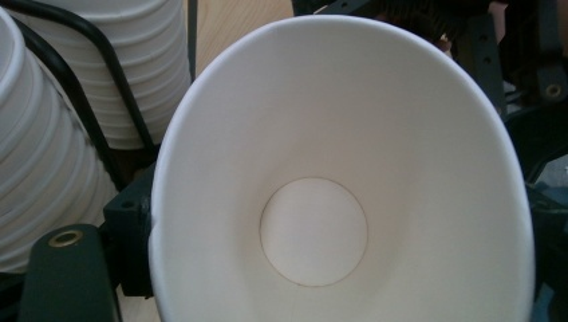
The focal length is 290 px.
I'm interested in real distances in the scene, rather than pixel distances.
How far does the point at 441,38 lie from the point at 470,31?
1.5 cm

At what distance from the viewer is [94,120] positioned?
14.3 cm

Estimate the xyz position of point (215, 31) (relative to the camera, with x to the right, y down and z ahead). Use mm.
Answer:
(-77, -146, 328)

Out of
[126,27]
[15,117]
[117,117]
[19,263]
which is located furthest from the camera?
[117,117]

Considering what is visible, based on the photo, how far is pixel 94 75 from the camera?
0.512 ft

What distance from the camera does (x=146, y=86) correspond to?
0.18m

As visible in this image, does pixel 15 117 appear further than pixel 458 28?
No

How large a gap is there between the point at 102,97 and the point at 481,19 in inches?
8.12

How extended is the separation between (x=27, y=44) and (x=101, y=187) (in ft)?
0.26

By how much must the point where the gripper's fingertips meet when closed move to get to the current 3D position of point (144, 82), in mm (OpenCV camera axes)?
(-94, -54, 62)

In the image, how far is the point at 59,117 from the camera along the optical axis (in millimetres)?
122

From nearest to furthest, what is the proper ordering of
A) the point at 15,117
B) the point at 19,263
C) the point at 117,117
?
the point at 15,117
the point at 19,263
the point at 117,117

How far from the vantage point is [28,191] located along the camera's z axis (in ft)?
0.36

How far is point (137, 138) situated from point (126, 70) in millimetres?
66

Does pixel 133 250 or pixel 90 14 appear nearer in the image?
pixel 133 250

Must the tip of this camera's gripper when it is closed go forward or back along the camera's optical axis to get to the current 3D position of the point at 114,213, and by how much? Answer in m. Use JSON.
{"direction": "back", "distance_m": 0.050}

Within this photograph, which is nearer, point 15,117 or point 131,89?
point 15,117

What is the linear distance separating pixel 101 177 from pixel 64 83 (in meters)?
0.06

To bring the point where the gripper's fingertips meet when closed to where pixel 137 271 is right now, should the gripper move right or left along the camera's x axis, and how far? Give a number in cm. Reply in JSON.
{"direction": "left", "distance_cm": 4.5}

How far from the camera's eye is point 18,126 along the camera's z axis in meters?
0.10

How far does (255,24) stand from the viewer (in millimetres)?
348

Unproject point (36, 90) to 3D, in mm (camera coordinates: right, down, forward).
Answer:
(-90, -26, 106)

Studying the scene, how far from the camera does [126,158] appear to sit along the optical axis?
220 mm

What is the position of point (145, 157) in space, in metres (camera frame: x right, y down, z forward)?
(-0.106, -0.002, 0.224)

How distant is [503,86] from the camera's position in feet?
0.43

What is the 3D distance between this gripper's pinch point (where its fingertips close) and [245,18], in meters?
0.30
